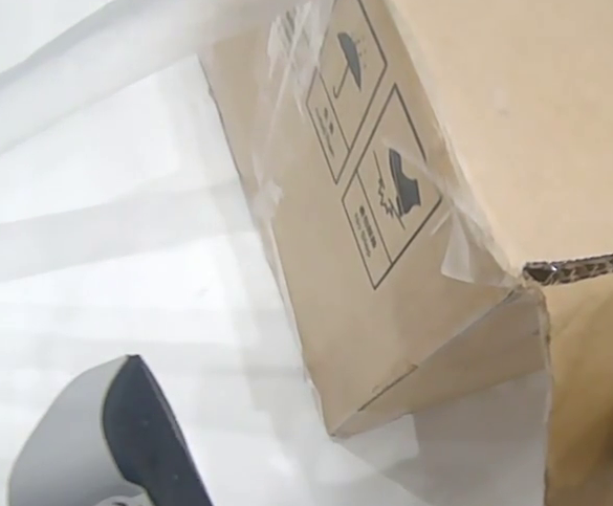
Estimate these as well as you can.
1. Would you say the spot at 298,89 lies more than 6 in from where the camera is? (Y/N)
Y
2. What's the camera depth reading for the spot at 466,308?
4.6 in
3. I'm checking: the spot at 2,188 further than 6 in from the camera? (Y/N)
Y
4. Estimate depth: the spot at 64,500.
3.3 in
5. Any idea how far the spot at 64,500 is from the spot at 466,308?
3.6 in
